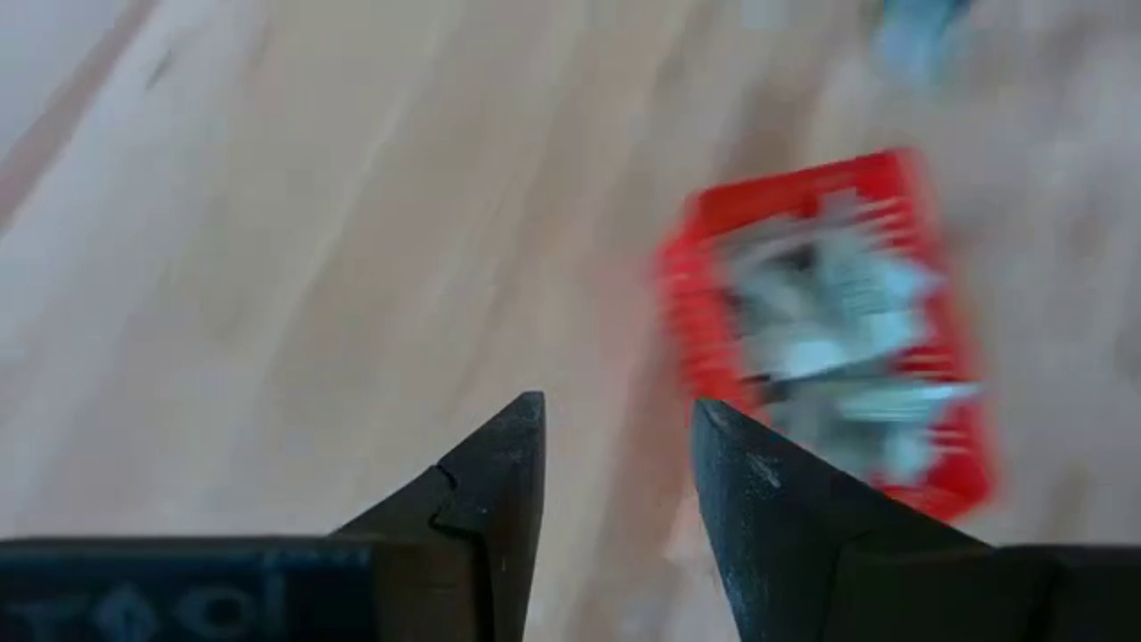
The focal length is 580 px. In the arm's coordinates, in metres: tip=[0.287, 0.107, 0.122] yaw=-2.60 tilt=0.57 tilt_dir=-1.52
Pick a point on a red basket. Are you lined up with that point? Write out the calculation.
Red basket: pixel (731, 205)
Where the gripper would land: (506, 420)
Offset right in the image ≈ 0.079 m
Offset up in the image ≈ 0.082 m
Image right, in the arm's axes = (cos(yaw), sin(yaw)) = (cos(-2.60), sin(-2.60)) = (-0.857, -0.516)
Image up, in the arm's axes = (-sin(yaw), cos(yaw)) = (0.516, -0.857)
Move = offset right × image right + offset up × image up = 0.079 × (-0.857, -0.516) + 0.082 × (0.516, -0.857) = (-0.025, -0.111) m
New position = tip + move = (0.287, 0.107) + (-0.025, -0.111) = (0.262, -0.004) m
Distance to move = √((-0.025)² + (-0.111)²) = 0.114 m
Lined up (within 0.02 m)? 0.114 ≥ 0.02, so no
